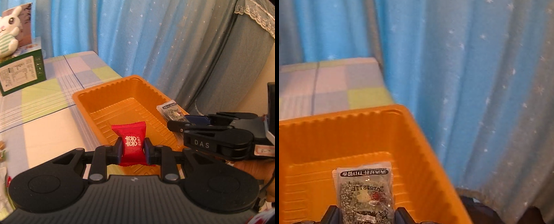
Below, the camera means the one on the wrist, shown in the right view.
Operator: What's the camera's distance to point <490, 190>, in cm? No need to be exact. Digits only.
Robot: 114
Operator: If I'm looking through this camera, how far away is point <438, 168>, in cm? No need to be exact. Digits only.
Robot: 26
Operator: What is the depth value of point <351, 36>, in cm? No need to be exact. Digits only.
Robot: 78
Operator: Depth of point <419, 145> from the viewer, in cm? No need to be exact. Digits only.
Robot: 29
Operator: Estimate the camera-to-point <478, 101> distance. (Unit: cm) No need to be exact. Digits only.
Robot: 90
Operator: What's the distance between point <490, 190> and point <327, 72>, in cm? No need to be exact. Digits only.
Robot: 93
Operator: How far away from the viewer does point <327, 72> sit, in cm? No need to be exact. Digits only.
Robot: 63
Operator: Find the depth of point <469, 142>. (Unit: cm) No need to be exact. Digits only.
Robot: 100
